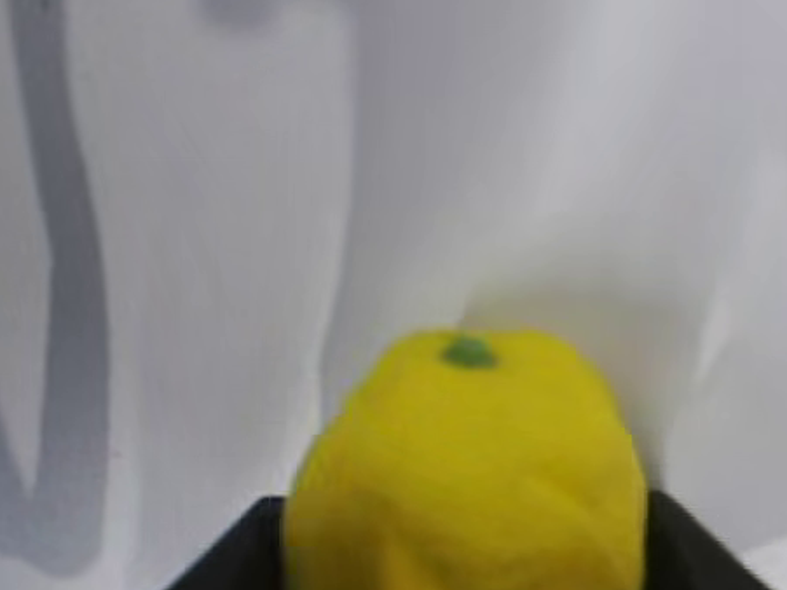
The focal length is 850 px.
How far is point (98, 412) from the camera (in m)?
0.16
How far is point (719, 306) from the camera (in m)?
0.11
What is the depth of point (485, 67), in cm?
11.2
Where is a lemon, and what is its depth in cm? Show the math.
Pixel: (465, 547)
Edge pixels: (287, 576), (643, 576)
Apparent size = 643 − 287 = 356 px
Physical size ≈ 4.3 cm
Depth = focal length × physical size ÷ apparent size = 850 × 4.3 ÷ 356 = 10.3 cm
